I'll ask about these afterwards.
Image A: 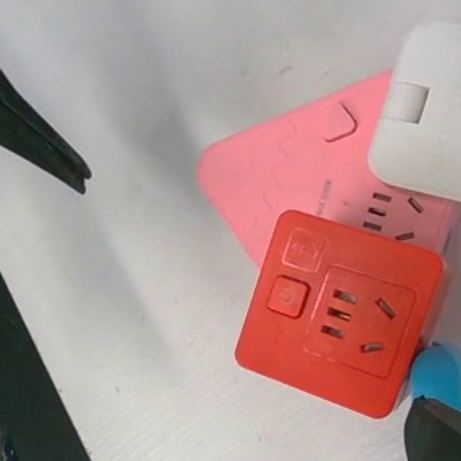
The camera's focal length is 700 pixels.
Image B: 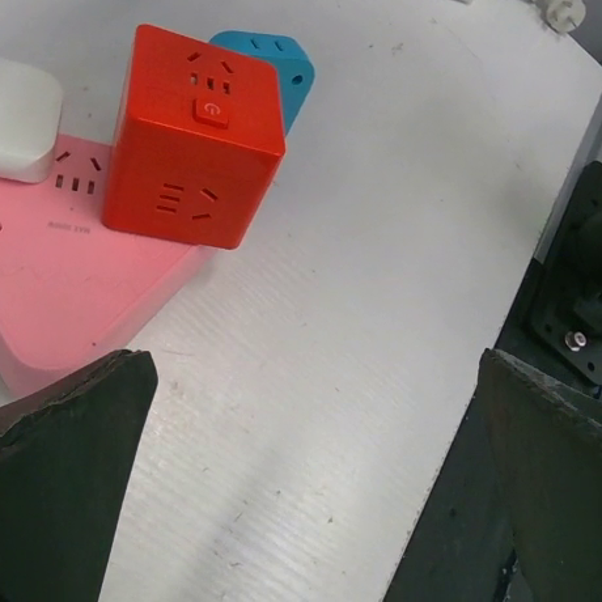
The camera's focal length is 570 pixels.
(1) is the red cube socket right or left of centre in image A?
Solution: Right.
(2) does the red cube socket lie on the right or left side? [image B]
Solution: Left.
